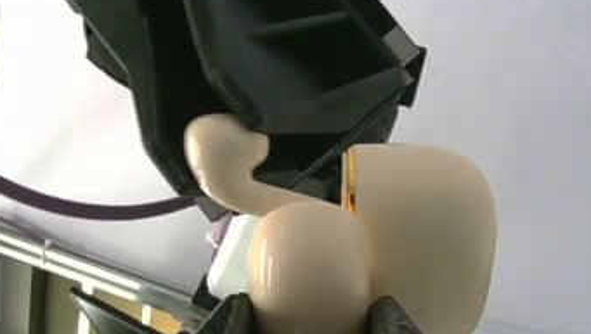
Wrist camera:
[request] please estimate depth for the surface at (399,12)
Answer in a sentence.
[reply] I'd say 78.4 cm.
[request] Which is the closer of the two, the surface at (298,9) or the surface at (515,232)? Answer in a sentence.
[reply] That's the surface at (298,9).
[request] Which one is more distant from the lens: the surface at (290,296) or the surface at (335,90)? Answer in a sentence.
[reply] It would be the surface at (335,90).
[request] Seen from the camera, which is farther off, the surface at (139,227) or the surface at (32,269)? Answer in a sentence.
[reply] That's the surface at (32,269).
